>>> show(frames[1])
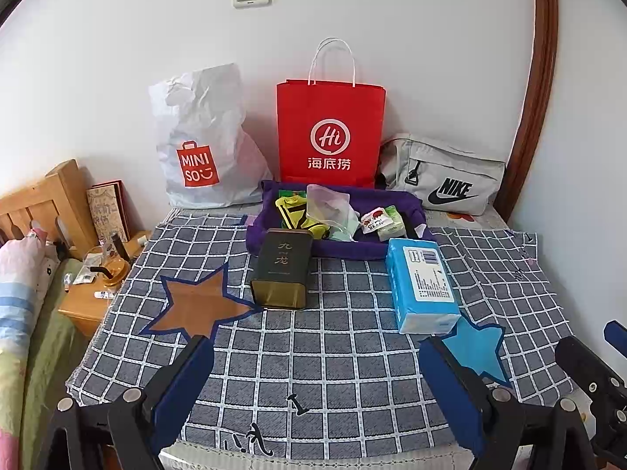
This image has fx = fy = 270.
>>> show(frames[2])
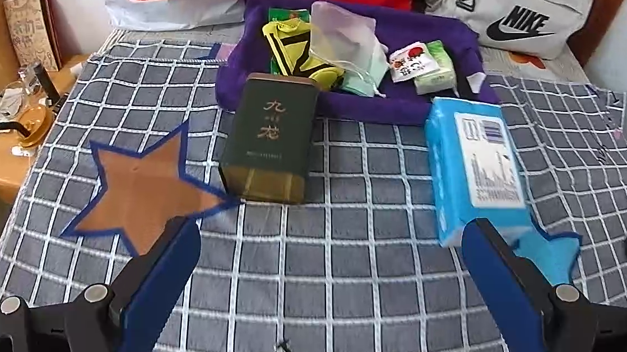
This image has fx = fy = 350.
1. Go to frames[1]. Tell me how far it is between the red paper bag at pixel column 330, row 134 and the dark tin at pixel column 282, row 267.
0.331 m
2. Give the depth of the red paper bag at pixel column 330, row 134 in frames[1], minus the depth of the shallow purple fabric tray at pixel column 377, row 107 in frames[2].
0.138 m
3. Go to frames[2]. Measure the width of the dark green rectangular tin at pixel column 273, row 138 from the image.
0.078 m
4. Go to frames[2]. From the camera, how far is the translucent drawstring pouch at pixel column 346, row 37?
0.439 m
